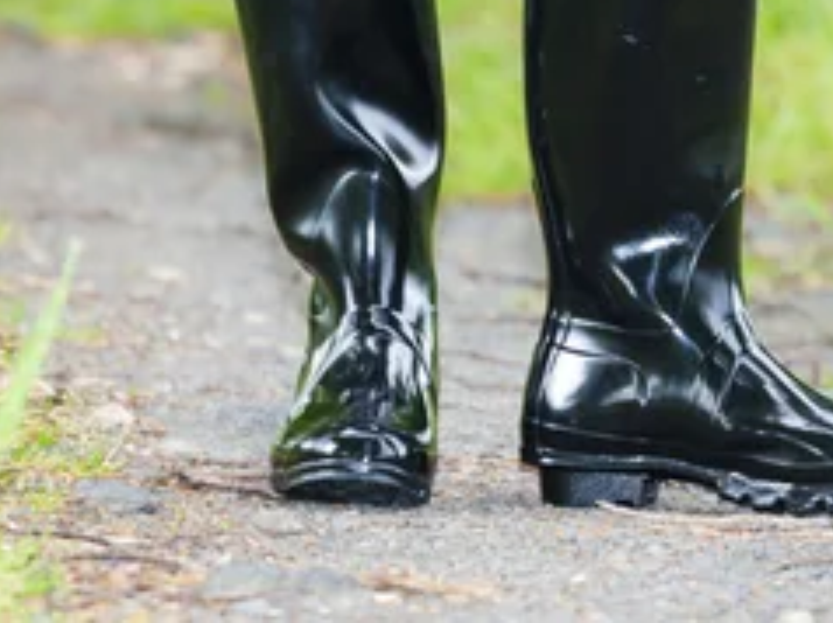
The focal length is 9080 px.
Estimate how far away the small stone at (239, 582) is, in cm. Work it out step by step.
Endpoints: (207, 581), (281, 581)
True size ~ 3.8 cm
Size in pixels = 281 - 207 = 74 px
Depth = focal length * true size / size in pixels = 9080 * 3.8 / 74 = 466.3 cm
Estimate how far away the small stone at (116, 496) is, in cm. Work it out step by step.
Endpoints: (71, 490), (161, 504)
True size ~ 4.9 cm
Size in pixels = sqrt((161 - 71)**2 + (504 - 490)**2) = 91 px
Depth = focal length * true size / size in pixels = 9080 * 4.9 / 91 = 488.9 cm
